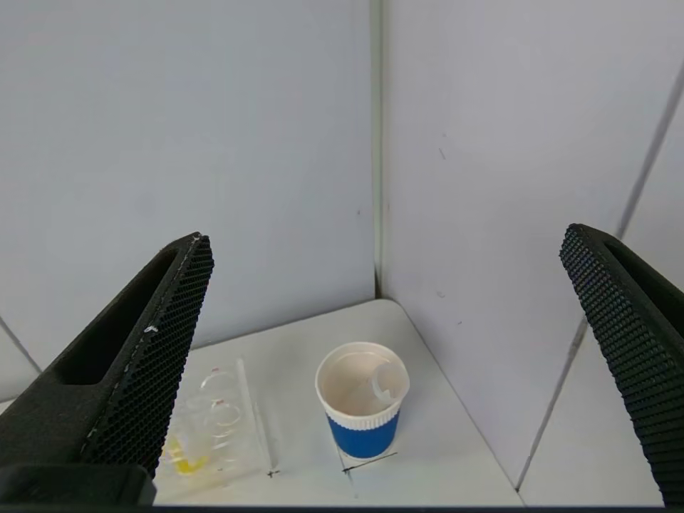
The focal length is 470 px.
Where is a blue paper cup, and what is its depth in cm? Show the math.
Location: (362, 414)
Edge pixels: (347, 343), (387, 449)
Size in the image = sqrt((387 - 347)^2 + (449 - 343)^2) = 113 px
Actual size ≈ 10.2 cm
Depth = focal length * actual size / size in the image = 470 * 10.2 / 113 = 42.4 cm
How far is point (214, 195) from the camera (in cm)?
45.4
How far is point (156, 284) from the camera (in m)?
0.104
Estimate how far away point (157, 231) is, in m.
0.456
